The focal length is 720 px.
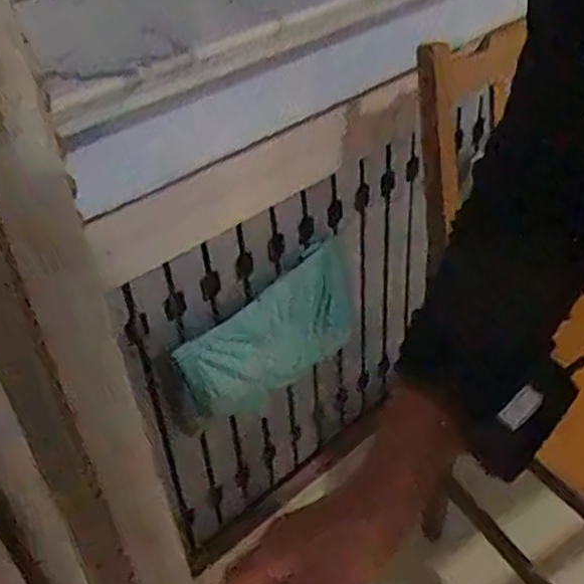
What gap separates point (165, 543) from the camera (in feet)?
3.271

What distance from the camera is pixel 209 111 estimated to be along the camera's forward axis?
33.45 inches

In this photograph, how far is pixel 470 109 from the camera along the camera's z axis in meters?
0.914

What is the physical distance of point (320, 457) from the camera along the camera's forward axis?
1284 mm

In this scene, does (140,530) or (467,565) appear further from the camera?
(467,565)

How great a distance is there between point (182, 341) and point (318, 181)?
0.292 metres

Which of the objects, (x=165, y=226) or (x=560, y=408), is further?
(x=165, y=226)

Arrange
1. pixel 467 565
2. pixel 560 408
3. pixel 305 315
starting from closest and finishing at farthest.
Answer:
pixel 560 408 < pixel 305 315 < pixel 467 565

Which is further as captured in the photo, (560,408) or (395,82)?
(395,82)

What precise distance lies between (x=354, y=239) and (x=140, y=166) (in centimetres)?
44.5

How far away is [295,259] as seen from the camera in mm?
1057

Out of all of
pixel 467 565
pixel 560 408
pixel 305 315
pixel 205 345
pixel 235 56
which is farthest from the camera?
pixel 467 565

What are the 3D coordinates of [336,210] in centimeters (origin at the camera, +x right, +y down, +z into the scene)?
(6.5, -11.9, 107.5)

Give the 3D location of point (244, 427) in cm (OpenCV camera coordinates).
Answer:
(-7.3, 20.9, 109.9)

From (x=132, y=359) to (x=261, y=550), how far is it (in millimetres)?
431

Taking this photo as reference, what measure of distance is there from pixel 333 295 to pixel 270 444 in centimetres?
27.6

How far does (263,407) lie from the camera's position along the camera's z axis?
1104mm

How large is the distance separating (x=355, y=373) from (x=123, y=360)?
515mm

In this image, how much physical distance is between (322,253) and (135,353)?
33.5 centimetres

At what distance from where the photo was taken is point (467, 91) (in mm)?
880

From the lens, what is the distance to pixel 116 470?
0.935m

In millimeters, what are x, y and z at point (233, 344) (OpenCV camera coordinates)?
(-81, 73, 996)

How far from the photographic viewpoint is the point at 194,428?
39.68 inches
